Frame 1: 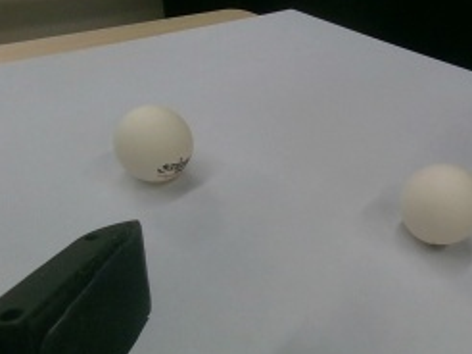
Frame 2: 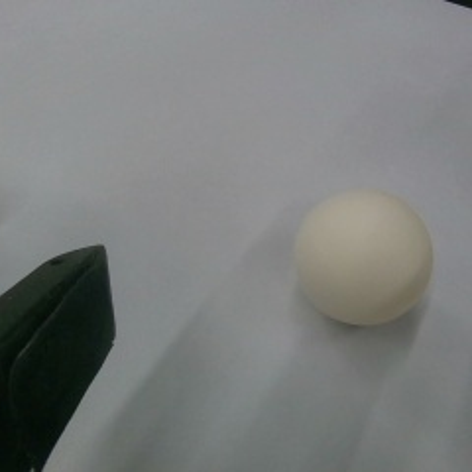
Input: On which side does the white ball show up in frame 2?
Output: Right.
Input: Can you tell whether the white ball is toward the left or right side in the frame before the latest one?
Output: Left.
